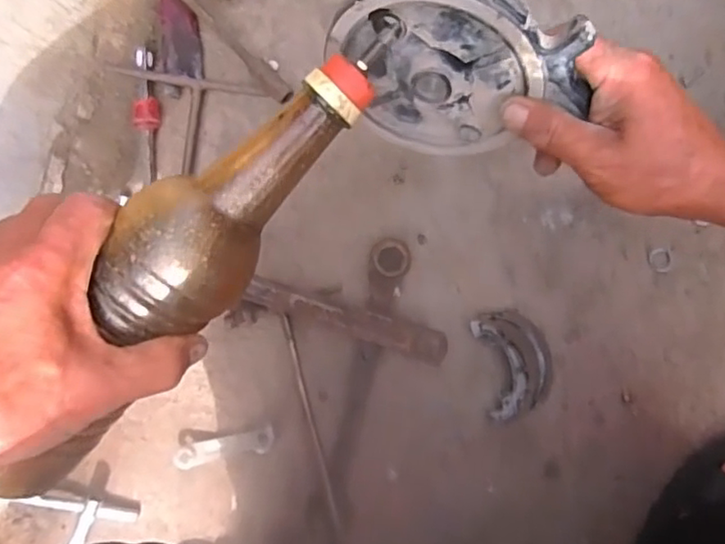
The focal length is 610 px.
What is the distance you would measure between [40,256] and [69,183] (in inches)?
15.40

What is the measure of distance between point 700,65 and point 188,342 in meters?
0.56

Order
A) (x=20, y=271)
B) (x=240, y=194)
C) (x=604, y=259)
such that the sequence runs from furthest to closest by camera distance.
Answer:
(x=604, y=259) > (x=240, y=194) > (x=20, y=271)

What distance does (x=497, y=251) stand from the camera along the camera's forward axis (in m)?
0.60

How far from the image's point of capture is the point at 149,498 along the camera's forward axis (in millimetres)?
633

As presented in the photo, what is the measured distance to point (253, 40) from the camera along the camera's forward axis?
2.094ft

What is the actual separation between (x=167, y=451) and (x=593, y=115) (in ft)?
1.68

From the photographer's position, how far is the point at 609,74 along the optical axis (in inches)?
11.75

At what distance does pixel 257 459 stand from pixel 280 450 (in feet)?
0.08

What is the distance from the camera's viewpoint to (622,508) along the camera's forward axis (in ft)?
1.95

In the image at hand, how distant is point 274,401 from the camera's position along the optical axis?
0.62m

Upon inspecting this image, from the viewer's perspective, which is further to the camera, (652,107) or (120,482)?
(120,482)

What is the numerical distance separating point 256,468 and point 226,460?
29 mm

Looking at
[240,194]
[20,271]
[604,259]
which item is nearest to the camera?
[20,271]

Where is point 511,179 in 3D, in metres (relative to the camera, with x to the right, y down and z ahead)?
(0.150, -0.093, 0.594)

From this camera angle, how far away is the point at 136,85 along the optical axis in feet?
2.09

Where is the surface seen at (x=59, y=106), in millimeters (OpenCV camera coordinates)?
(-302, -168, 632)

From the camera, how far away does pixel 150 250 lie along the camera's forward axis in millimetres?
306

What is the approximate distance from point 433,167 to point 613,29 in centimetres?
23.9

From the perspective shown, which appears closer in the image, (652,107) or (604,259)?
(652,107)

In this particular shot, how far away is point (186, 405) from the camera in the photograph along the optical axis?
630mm

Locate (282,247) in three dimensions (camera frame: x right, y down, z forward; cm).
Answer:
(-7.8, -2.6, 61.7)

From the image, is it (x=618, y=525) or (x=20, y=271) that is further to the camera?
(x=618, y=525)
